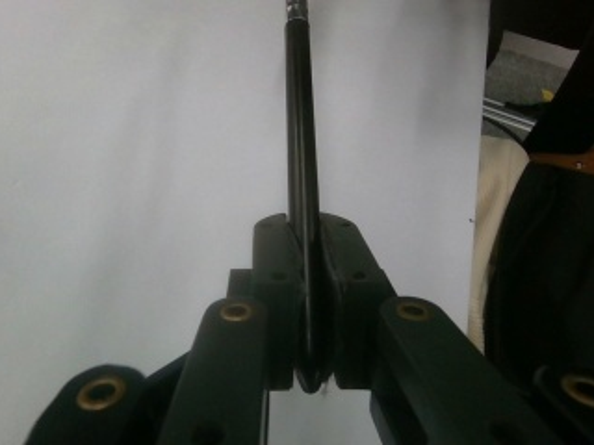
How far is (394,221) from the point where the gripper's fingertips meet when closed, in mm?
112

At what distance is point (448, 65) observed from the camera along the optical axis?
28.7 centimetres

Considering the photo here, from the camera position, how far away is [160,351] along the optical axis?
157mm

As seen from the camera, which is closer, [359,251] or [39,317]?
[359,251]

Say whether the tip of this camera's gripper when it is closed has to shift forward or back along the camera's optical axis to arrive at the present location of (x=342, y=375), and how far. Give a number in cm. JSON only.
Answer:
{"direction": "back", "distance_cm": 3.3}

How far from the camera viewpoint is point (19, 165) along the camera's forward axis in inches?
7.13

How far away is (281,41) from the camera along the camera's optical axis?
26.5 centimetres

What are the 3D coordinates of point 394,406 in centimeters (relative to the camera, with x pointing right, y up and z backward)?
(1.6, -3.1, -6.9)

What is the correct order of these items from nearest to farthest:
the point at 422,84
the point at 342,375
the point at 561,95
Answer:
the point at 342,375, the point at 422,84, the point at 561,95

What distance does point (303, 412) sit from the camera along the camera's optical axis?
15.9 centimetres

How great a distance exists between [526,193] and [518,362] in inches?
5.57

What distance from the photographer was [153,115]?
21.3 cm

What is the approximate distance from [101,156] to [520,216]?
30.3 centimetres

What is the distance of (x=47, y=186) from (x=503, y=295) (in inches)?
11.45

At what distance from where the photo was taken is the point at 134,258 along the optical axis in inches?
6.81

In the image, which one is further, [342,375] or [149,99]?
[149,99]

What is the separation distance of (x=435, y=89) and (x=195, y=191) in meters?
0.175

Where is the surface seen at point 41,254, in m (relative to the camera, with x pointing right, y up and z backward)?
(-0.110, -0.014, -0.164)

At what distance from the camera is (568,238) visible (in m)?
0.291

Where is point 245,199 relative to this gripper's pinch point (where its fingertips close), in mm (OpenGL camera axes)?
(-26, 19, -87)

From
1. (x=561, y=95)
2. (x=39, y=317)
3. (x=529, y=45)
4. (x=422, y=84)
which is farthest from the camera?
(x=529, y=45)

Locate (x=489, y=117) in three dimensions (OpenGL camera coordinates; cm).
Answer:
(59.1, 32.5, -129.4)

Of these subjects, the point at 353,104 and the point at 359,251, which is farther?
the point at 353,104

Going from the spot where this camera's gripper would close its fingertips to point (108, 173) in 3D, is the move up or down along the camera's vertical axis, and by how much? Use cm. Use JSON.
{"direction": "up", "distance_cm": 3.2}

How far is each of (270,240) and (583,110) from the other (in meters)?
0.481

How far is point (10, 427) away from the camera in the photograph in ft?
0.438
